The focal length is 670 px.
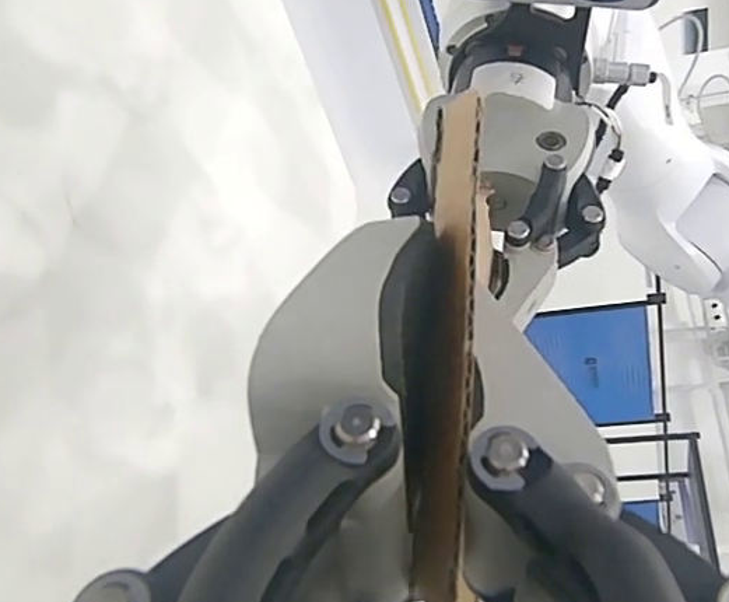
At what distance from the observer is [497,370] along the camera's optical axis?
0.10 m

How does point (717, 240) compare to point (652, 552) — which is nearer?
point (652, 552)

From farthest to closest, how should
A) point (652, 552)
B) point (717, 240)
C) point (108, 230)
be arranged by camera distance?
point (717, 240), point (108, 230), point (652, 552)

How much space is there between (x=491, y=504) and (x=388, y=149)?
292.7 cm

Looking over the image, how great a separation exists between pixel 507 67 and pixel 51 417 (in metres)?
0.26

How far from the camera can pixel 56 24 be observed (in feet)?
1.11

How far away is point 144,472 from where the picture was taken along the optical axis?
1.222ft

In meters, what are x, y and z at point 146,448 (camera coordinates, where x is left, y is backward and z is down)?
(0.117, -0.377, 0.079)

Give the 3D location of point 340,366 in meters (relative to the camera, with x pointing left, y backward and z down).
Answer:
(0.003, -0.103, 0.010)

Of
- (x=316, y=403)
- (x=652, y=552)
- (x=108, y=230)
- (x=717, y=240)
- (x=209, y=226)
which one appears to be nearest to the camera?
(x=652, y=552)

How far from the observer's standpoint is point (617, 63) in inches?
12.57

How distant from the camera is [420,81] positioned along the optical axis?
354.8 centimetres

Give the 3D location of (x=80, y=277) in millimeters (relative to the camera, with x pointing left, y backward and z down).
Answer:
(139, -342, -11)

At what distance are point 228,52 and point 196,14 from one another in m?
0.04

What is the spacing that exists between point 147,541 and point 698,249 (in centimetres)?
44.5

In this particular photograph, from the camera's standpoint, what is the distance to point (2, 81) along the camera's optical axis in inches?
11.99

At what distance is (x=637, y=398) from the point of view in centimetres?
467.0

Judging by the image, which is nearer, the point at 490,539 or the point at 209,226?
the point at 490,539

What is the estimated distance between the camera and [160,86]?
417 millimetres

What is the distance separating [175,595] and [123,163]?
13.30 inches

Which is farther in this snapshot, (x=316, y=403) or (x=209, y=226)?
(x=209, y=226)

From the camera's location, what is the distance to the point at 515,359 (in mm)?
108

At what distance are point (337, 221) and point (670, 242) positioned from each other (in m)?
0.32
